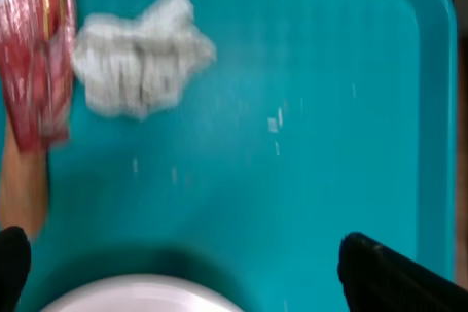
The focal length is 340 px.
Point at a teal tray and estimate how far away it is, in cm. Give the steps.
Pixel: (320, 96)
Edge pixels: (71, 126), (455, 130)
Apparent span = sqrt((455 - 71)^2 + (130 - 126)^2) = 384 px
Real span: about 25.7 cm
Distance from the camera = focal length * real span / apparent span = 340 * 25.7 / 384 = 22.8 cm
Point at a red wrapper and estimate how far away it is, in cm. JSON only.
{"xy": [25, 39], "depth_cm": 19.2}
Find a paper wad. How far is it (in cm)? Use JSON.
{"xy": [139, 59], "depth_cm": 17.3}
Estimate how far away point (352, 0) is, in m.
0.23
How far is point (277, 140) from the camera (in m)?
0.23
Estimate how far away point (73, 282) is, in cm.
21.7
